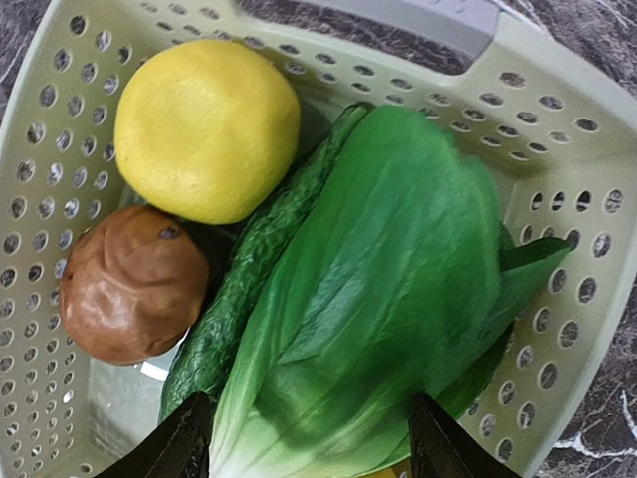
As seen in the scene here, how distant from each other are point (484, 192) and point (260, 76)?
0.265 ft

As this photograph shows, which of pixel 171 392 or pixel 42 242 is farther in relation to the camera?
pixel 171 392

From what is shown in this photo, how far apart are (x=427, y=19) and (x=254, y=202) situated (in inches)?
3.28

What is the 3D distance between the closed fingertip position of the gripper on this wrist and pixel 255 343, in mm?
30

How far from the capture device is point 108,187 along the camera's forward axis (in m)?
0.149

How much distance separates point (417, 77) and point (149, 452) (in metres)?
0.134

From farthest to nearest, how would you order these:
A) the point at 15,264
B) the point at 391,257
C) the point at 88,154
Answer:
the point at 88,154, the point at 15,264, the point at 391,257

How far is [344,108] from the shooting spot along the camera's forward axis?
0.485ft

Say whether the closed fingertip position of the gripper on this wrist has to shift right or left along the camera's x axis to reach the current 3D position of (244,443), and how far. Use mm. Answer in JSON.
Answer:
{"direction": "left", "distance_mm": 24}

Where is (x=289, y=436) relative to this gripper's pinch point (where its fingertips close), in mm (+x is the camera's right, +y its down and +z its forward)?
(-7, 11, 4)

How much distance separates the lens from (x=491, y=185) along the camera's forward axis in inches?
3.10

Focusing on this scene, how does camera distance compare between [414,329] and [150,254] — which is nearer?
[414,329]

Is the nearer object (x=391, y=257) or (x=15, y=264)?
(x=391, y=257)

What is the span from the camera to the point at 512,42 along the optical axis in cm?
6.7

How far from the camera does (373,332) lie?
0.084 meters

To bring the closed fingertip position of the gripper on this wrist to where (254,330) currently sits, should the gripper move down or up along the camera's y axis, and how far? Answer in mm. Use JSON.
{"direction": "up", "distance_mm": 21}

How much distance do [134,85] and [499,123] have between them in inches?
5.27

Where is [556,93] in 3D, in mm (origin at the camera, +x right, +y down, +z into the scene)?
(70, -42, 73)

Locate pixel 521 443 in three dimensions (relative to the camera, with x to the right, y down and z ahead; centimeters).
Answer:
(6.8, 6.5, 8.1)

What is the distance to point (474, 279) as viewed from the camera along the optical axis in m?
0.080

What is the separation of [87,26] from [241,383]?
147 millimetres

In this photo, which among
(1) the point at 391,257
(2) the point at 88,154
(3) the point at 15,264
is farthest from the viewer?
(2) the point at 88,154

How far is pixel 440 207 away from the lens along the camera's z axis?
0.078 meters

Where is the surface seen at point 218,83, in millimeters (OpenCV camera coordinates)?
(-30, -52, 103)

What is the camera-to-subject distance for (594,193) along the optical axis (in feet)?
0.286

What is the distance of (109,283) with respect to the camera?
0.359 ft
